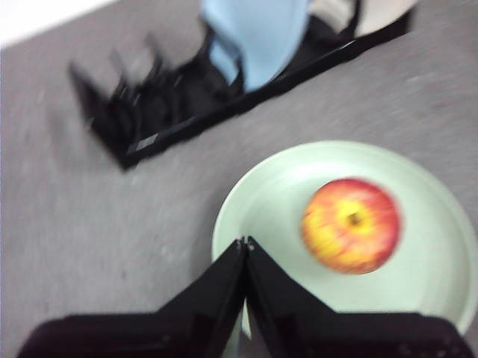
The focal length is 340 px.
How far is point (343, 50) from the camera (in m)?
0.417
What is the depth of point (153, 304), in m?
0.293
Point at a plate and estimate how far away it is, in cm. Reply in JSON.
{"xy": [429, 277], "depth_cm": 26.3}
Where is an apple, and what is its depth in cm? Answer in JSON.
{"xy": [351, 220], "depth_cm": 23.6}
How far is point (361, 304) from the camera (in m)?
0.264
